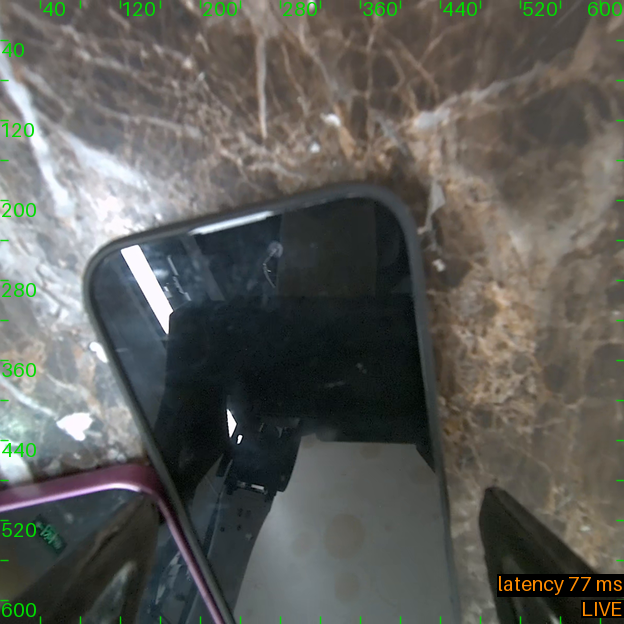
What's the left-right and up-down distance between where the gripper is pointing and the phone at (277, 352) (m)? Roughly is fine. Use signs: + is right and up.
(-0.01, 0.04)
